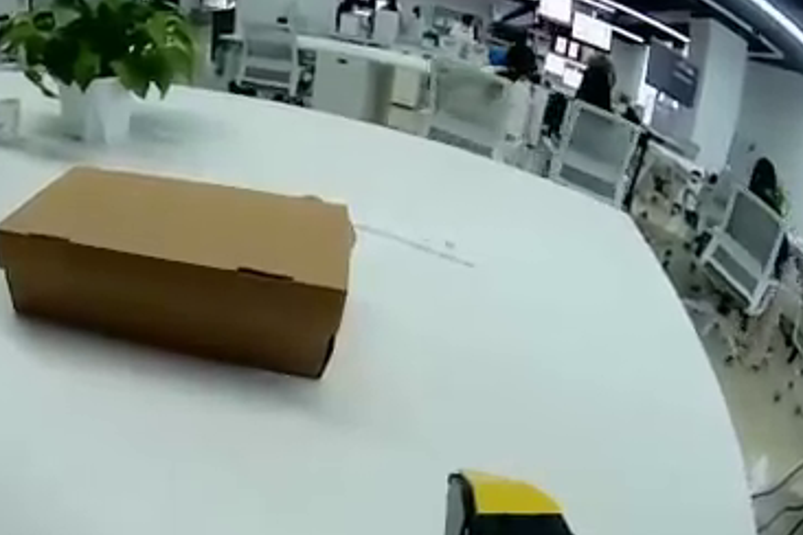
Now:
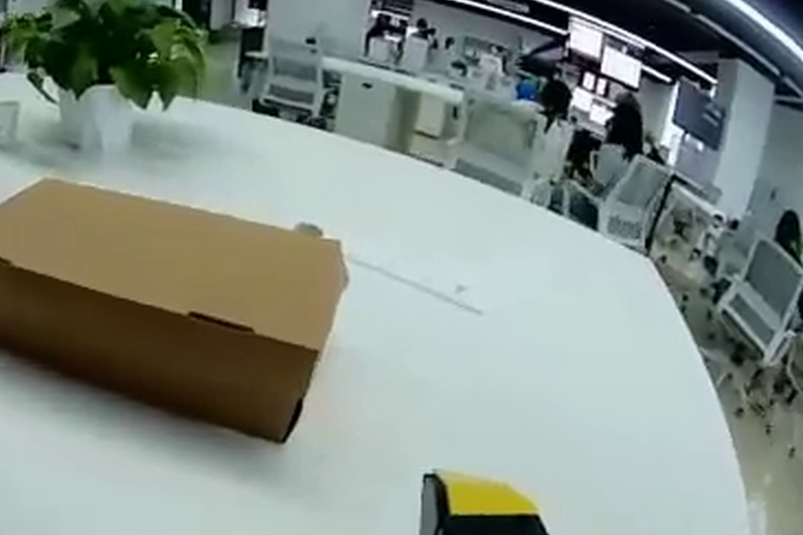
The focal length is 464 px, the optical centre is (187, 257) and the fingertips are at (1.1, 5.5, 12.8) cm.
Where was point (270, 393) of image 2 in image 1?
[305, 334]
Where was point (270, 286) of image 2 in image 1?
[294, 244]
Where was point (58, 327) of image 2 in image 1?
[111, 294]
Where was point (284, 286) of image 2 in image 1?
[306, 243]
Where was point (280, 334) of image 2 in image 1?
[316, 280]
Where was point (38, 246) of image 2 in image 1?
[87, 225]
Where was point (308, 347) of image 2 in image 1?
[340, 289]
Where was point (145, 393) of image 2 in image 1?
[189, 346]
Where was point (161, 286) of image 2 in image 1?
[203, 249]
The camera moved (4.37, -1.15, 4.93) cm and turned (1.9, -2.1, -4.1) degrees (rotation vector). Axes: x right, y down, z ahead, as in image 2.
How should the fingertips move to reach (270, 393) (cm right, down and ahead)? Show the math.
Match in image 1: (305, 334)
Lens distortion: small
Corrected for the turn = (305, 334) rotated by (-1.9, 2.1, 4.1) degrees = (318, 360)
Disparity in x = 318 − 270 = 48 px
Pixels from centre = 318 − 187 = 131 px
Depth = (focal length × move right − pixels from centre × move ahead) / disparity = (464 × 4.37 − 131 × 4.93) / 48 = (2027.68 − 645.83) / 48 = 1381.85 / 48 = 28.8 cm
Right of the camera ≈ 5.4 cm
Down from the camera ≈ 8.8 cm
Offset = (right, down, depth) − fingertips = (5.4, 8.8, 28.8) − (1.1, 5.5, 12.8) = (4.3, 3.3, 16.0) cm
Between the fingers? no
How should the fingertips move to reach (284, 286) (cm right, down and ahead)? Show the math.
Match in image 1: (306, 243)
Lens distortion: too large to triangulate
Estimated depth ≈ 31.4 cm
Right of the camera = (x − centre x) × depth / focal length = (284 − 187) × 31.4 / 464 = 6.6 cm
Down from the camera = (y − centre y) × depth / focal length = (286 − 257) × 31.4 / 464 = 2.0 cm
Offset = (right, down, depth) − fingertips = (6.6, 2.0, 31.4) − (1.1, 5.5, 12.8) = (5.5, -3.5, 18.6) cm
Between the fingers? no
